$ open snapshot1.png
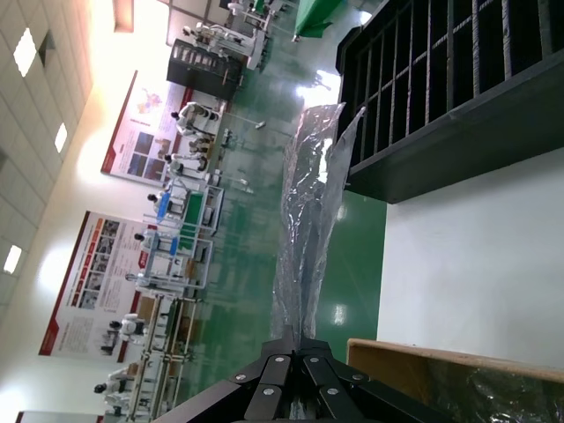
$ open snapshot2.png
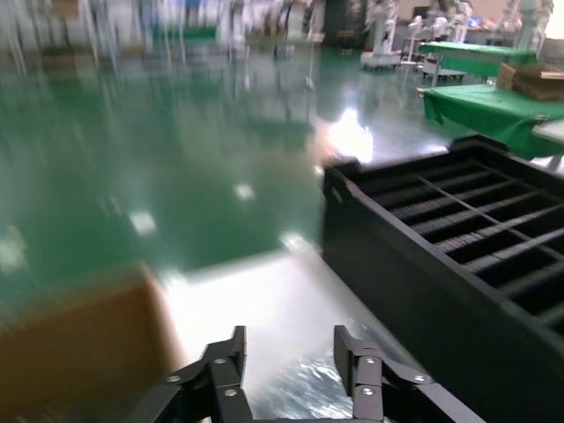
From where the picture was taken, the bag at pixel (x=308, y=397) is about 1.2 feet away.
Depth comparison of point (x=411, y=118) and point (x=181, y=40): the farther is point (x=181, y=40).
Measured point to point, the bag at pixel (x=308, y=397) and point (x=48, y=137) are 12.0 feet apart.
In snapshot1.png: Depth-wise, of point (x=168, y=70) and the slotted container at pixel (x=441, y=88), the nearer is the slotted container at pixel (x=441, y=88).
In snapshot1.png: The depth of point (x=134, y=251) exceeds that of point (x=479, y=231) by 22.7 feet.
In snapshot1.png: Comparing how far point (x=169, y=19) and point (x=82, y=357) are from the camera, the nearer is point (x=82, y=357).
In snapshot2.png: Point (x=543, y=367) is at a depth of 0.9 feet.
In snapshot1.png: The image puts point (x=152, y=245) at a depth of 21.8 feet.
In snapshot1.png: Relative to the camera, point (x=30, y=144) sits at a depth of 19.4 feet.
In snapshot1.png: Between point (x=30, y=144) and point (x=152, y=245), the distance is 8.9 feet.
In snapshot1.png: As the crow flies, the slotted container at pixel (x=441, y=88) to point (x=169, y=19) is 29.3 feet.
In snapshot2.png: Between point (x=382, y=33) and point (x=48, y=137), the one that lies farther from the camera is point (x=382, y=33).
